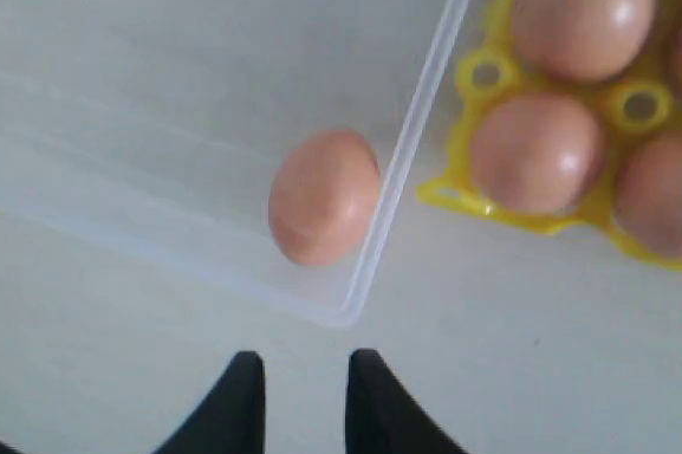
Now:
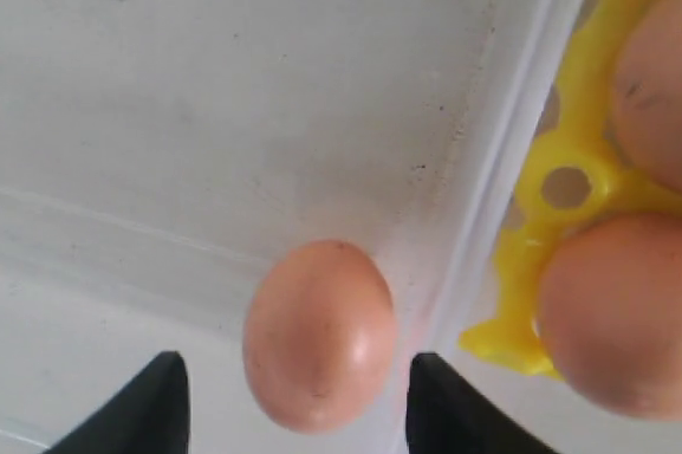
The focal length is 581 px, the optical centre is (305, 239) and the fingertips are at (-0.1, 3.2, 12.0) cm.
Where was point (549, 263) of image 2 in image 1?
[478, 126]
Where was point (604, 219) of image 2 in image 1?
[510, 97]
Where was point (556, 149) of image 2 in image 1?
[483, 54]
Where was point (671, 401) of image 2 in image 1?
[533, 176]
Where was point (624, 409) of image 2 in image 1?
[511, 201]
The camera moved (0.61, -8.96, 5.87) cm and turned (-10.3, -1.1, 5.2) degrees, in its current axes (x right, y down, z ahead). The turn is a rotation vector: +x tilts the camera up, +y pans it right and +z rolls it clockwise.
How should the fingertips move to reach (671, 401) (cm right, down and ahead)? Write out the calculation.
Match in image 1: (533, 176)
Lens distortion: small
With the camera's turn undone = (533, 176) rotated by (10.3, 1.1, -5.2) degrees = (544, 44)
Disparity in y = 44 - 401 = -357 px
Pixels from centre = 44 - 239 = -195 px
Depth = (focal length × move down - pixels from centre × move ahead) / disparity = (581 × (-8.96) - (-195) × 5.87) / (-357) = (-5205.76 - (-1144.65)) / (-357) = -4061.11 / (-357) = 11.4 cm
Right of the camera = (x - centre x) × depth / focal length = (671 - 305) × 11.4 / 581 = 7.2 cm
Down from the camera = (y - centre y) × depth / focal length = (401 - 239) × 11.4 / 581 = 3.2 cm
From the fingertips = (right, down, depth) - fingertips = (7.2, 3.2, 11.4) - (-0.1, 3.2, 12.0) = (7.3, 0.0, -0.6) cm
If I closed now, would that point be between the fingertips? no
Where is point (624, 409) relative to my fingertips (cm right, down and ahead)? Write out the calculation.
Match in image 1: (511, 201)
Lens distortion: small
With the camera's turn undone = (511, 201) rotated by (10.3, 1.1, -5.2) degrees = (521, 73)
Disparity in y = 73 - 409 = -336 px
Pixels from centre = 73 - 239 = -166 px
Depth = (focal length × move down - pixels from centre × move ahead) / disparity = (581 × (-8.96) - (-166) × 5.87) / (-336) = (-5205.76 - (-974.42)) / (-336) = -4231.34 / (-336) = 12.6 cm
Right of the camera = (x - centre x) × depth / focal length = (624 - 305) × 12.6 / 581 = 6.9 cm
Down from the camera = (y - centre y) × depth / focal length = (409 - 239) × 12.6 / 581 = 3.7 cm
From the fingertips = (right, down, depth) - fingertips = (6.9, 3.7, 12.6) - (-0.1, 3.2, 12.0) = (7.0, 0.5, 0.6) cm
If I closed now, would that point be between the fingertips? no
